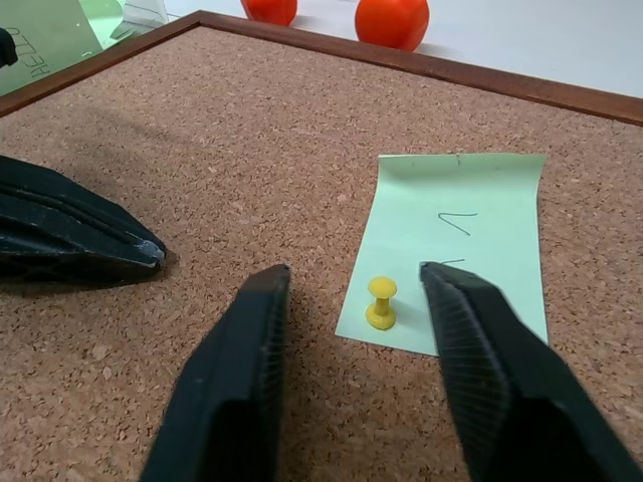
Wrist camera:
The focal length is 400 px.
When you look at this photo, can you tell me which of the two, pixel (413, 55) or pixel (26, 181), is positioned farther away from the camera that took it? pixel (413, 55)
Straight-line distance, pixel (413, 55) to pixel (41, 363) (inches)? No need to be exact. 8
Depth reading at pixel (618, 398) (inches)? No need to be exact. 3
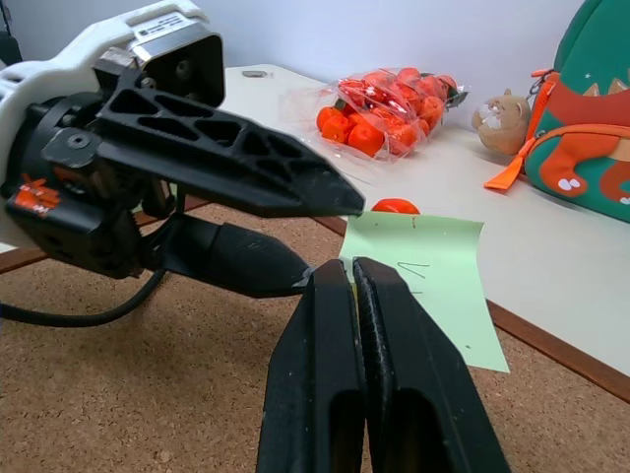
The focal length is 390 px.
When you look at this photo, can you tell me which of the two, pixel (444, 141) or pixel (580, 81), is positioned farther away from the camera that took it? pixel (444, 141)
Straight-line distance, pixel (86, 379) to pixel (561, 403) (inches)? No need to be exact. 9
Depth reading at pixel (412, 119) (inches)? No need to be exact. 20
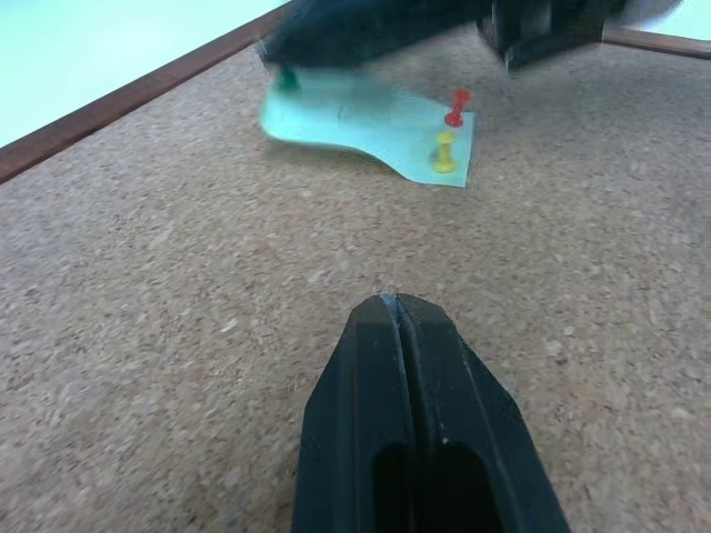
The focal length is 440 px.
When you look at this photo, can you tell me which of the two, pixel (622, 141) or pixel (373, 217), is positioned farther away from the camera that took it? pixel (622, 141)
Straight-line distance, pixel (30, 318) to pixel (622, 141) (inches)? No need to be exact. 8
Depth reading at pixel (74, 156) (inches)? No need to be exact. 6
